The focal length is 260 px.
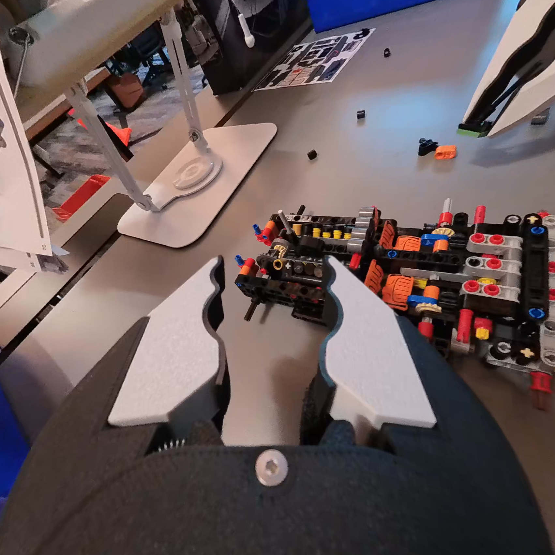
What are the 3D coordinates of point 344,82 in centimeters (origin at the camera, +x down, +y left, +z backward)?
(-26.6, -9.2, -37.2)

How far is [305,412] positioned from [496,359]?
10.3cm

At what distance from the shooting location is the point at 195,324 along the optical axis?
0.286 feet

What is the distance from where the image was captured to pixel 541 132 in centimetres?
21.4

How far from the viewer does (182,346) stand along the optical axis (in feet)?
0.258

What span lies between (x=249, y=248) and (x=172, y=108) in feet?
11.858

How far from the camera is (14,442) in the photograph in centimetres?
20.4

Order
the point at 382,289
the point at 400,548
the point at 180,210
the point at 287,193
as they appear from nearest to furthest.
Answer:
the point at 400,548, the point at 382,289, the point at 287,193, the point at 180,210

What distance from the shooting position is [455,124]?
9.96 inches

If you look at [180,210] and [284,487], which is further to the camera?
[180,210]

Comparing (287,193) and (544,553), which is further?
(287,193)

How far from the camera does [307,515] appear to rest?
4.2cm

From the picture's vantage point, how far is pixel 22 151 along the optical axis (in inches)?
5.89

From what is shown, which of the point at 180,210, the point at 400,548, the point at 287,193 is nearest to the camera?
the point at 400,548

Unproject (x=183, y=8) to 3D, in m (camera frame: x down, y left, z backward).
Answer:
(-0.416, 0.147, -0.421)

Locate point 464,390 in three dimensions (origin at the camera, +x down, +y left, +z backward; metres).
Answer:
(0.029, -0.048, -0.067)

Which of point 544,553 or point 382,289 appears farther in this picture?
point 382,289

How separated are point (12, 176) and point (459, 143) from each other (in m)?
0.333

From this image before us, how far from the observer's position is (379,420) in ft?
0.198

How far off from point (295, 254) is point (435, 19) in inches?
17.17

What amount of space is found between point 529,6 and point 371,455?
27.0cm

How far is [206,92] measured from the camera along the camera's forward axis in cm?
55.8

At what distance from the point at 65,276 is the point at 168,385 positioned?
38.0 centimetres
